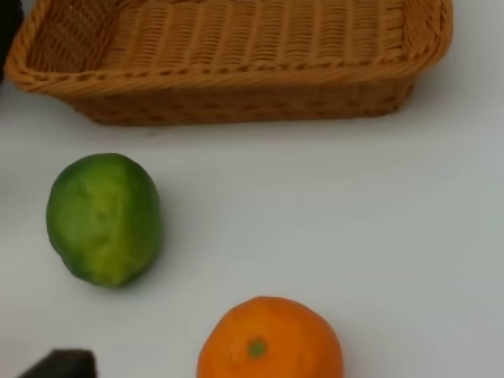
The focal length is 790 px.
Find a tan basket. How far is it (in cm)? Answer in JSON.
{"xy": [235, 20], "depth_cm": 65.4}
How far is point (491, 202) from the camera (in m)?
0.495
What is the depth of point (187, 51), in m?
0.630
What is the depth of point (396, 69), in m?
0.488
